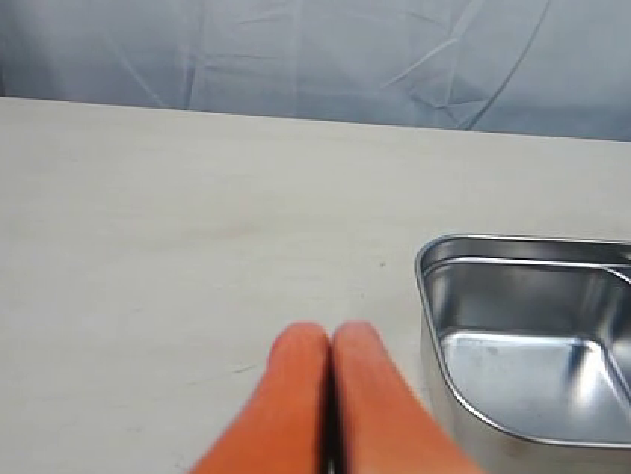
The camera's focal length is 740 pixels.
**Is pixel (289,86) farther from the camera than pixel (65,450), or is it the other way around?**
Pixel (289,86).

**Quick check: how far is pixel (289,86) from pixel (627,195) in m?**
0.324 meters.

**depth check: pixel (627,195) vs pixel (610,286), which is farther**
Pixel (627,195).

